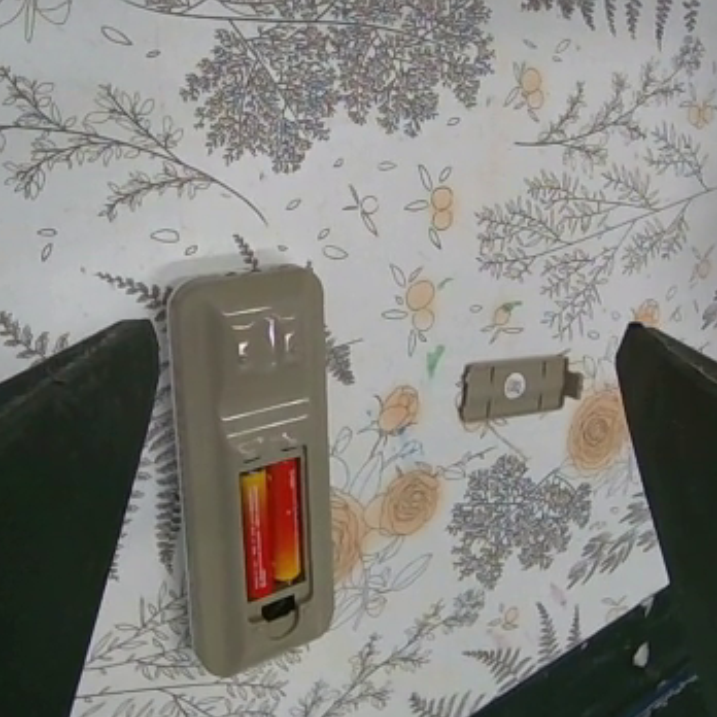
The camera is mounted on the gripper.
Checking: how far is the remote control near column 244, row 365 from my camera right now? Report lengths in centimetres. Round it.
24

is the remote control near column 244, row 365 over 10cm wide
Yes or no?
No

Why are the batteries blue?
The batteries aren't blue; they're red and yellow-orange.

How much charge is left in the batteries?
I can't tell how much charge the batteries have from a photo.

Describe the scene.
A grayish-beige remote control lies face down on a white surface printed with flowers and leafy branches, its open compartment showing two red and yellow batteries. The detached battery cover, with a small round white sticker, lies to its right. Dark gripper fingers frame the view on the left and right.

